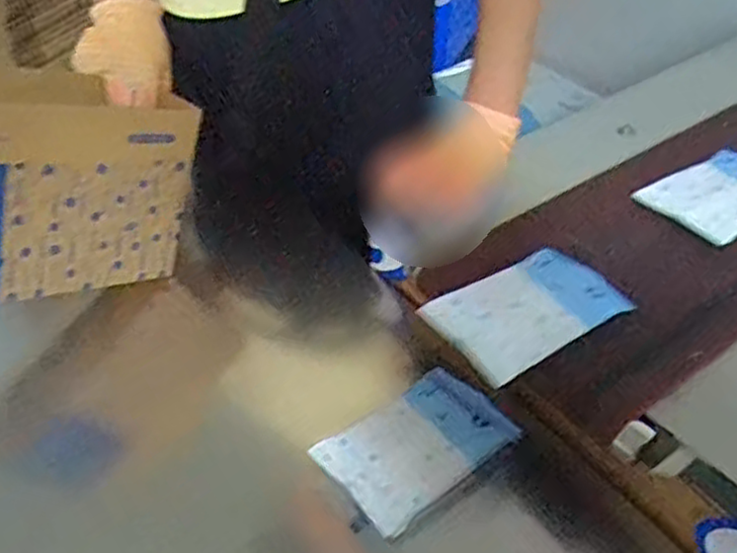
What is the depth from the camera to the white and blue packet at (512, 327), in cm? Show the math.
Edges: (418, 312), (634, 307)
Physical size across the line of sight ≈ 15.8 cm
Size in the image = √((634 − 418)² + (312 − 307)²) = 216 px
Focal length ≈ 730 px
Depth = focal length × physical size / size in the image = 730 × 15.8 / 216 = 53.4 cm
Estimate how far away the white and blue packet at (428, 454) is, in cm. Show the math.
Edges: (349, 496), (479, 391)
Physical size across the line of sight ≈ 12.2 cm
Size in the image = √((479 − 349)² + (496 − 391)²) = 167 px
Depth = focal length × physical size / size in the image = 730 × 12.2 / 167 = 53.3 cm
